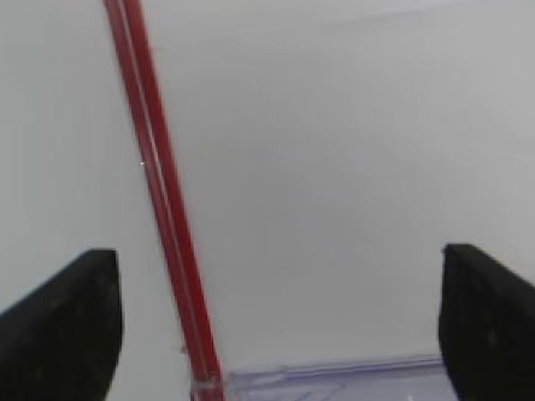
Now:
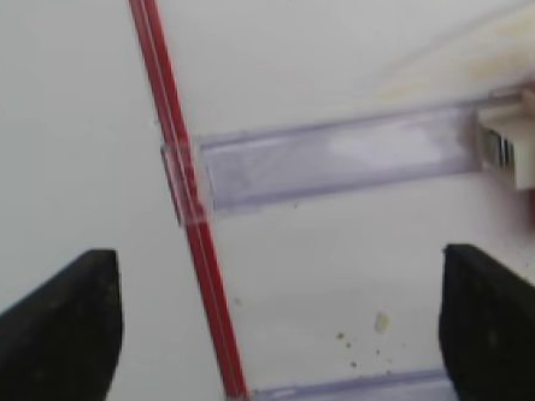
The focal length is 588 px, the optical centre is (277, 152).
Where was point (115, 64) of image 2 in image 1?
[141, 297]
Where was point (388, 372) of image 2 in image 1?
out of view
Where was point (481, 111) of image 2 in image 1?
out of view
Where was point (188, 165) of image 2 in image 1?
[220, 397]
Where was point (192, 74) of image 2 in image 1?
[228, 309]
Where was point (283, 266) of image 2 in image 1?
out of view
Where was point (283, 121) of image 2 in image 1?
[331, 359]
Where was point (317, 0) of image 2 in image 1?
[376, 243]
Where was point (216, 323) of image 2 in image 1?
out of view
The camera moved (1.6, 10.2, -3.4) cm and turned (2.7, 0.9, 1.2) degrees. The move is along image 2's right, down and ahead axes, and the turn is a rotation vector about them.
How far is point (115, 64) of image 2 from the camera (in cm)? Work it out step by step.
In image 1: (141, 297)
Lens distortion: small
Without the rotation = (141, 297) rotated by (-2.7, -0.9, -1.2) degrees = (133, 330)
Parallax in y = 330 - 64 = 266 px
Pixels from centre = 330 - 152 = 178 px
Depth = (focal length * move down - pixels from centre * move ahead) / parallax = (588 * 10.2 - 178 * (-3.4)) / 266 = (5997.6 - (-605.2)) / 266 = 6602.8 / 266 = 24.8 cm
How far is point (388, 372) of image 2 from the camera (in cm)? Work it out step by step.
In image 1: out of view, so can't triangulate
Depth ≈ 29.3 cm
